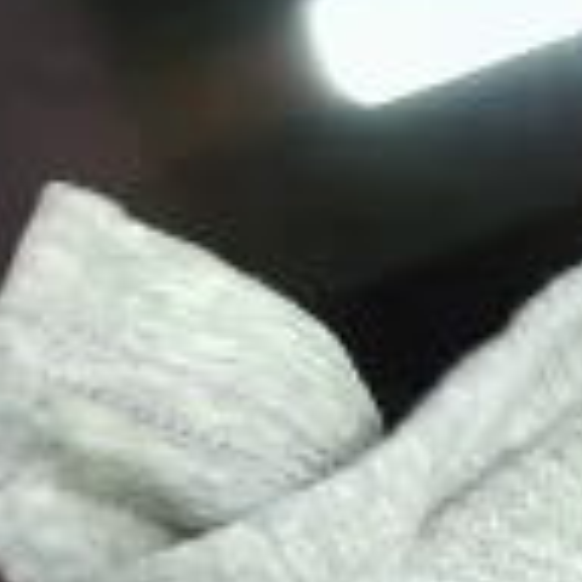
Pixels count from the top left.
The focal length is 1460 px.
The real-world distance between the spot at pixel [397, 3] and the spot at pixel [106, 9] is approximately 7 centimetres.
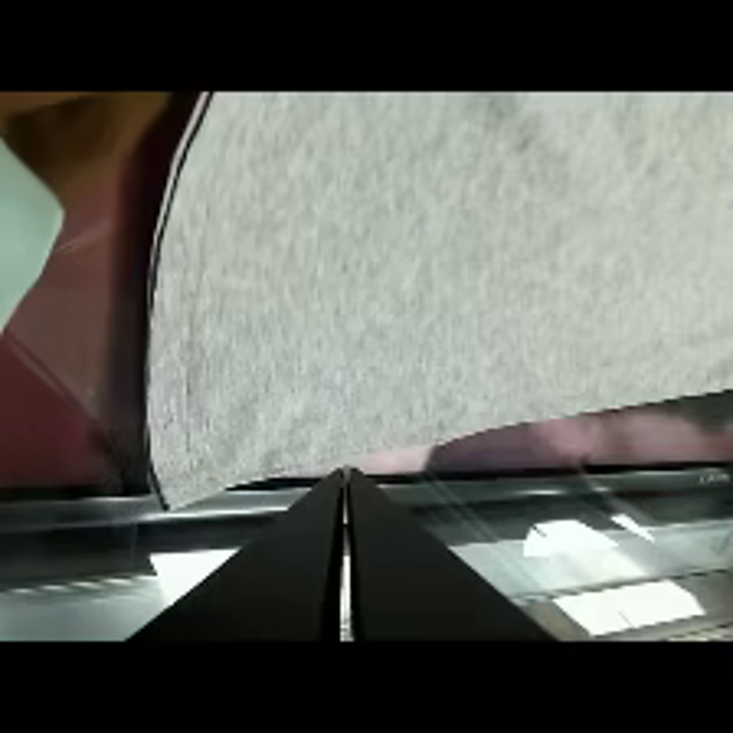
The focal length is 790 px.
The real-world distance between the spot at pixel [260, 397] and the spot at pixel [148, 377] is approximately 4 centimetres.
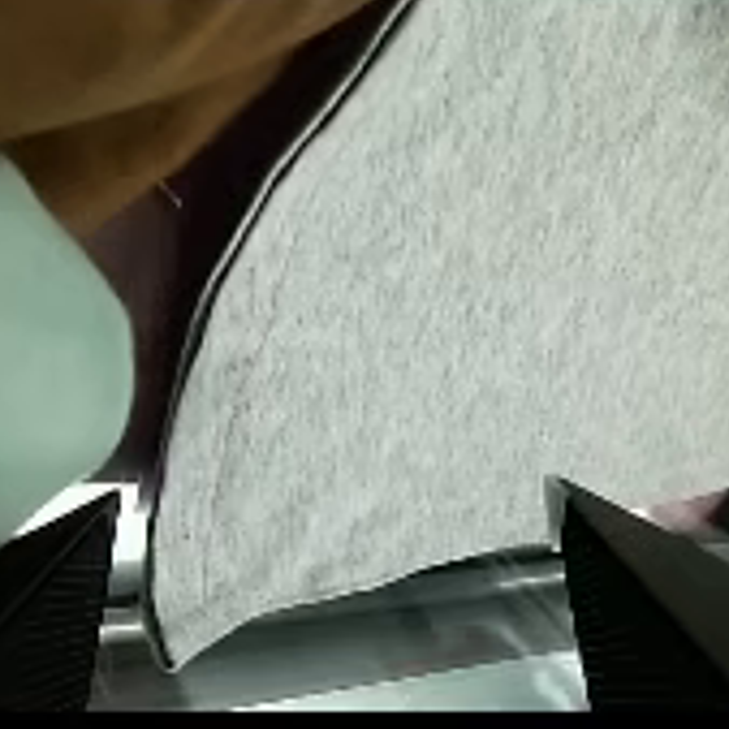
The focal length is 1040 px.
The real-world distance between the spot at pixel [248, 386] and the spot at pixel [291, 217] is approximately 4 centimetres.
